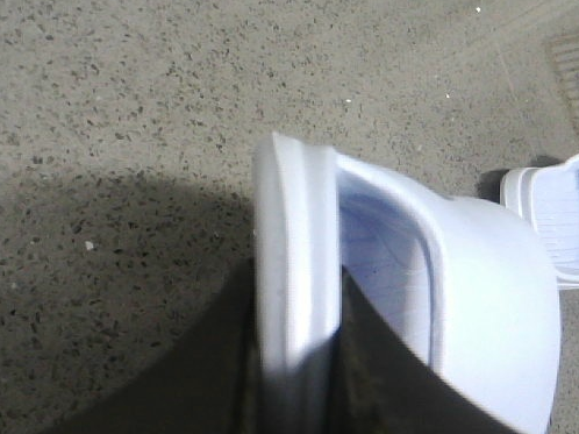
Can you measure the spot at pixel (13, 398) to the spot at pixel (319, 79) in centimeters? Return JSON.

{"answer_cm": 20.8}

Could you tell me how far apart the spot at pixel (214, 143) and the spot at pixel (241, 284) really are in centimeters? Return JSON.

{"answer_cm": 14.4}

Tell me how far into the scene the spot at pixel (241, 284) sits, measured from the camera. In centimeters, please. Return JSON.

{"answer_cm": 11.0}

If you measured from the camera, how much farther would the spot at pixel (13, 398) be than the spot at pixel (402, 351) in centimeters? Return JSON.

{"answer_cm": 8.2}

